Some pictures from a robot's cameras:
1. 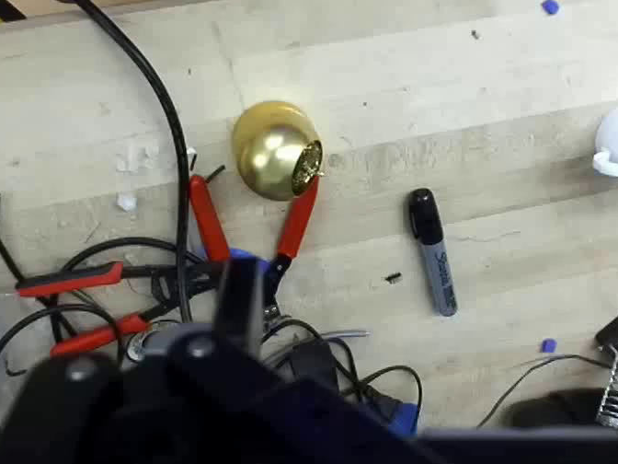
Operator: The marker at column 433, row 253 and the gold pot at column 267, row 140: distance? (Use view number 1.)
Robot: 206 mm
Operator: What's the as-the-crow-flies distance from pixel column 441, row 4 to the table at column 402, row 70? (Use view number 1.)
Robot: 59 mm
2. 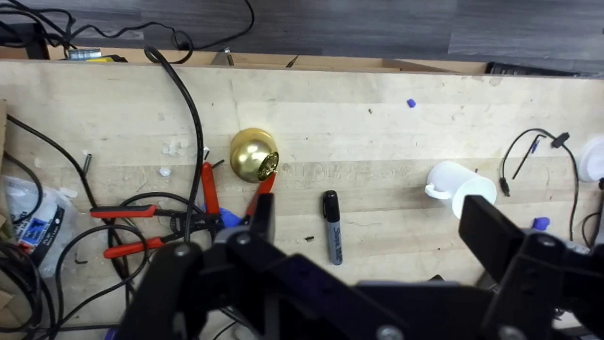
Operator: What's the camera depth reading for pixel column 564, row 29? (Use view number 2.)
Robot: 1527 mm
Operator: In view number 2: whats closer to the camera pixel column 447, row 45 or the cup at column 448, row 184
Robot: the cup at column 448, row 184
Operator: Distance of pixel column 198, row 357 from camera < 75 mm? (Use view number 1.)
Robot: no
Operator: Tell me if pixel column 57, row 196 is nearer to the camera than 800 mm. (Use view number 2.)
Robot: yes
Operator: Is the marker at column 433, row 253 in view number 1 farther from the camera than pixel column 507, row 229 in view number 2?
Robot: yes
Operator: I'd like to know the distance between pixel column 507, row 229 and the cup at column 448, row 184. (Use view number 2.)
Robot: 431 mm
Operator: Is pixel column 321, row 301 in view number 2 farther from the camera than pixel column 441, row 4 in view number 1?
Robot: no
